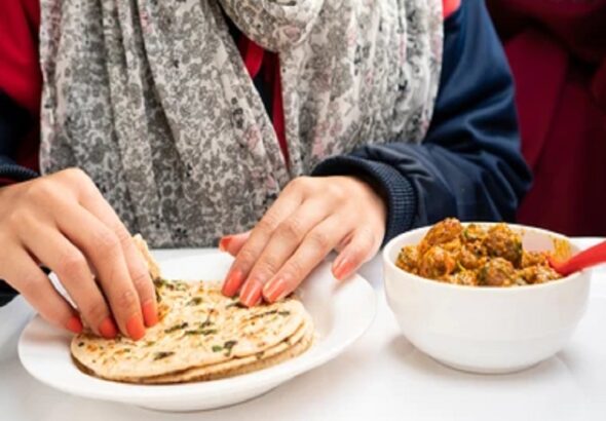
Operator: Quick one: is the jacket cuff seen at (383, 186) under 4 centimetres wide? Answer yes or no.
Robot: No.
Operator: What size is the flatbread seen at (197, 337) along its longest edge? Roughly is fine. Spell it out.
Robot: Sixteen centimetres.
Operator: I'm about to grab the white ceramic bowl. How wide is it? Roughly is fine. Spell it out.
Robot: Twelve centimetres.
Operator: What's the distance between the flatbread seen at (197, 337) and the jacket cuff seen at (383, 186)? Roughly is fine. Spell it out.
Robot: Twenty-nine centimetres.
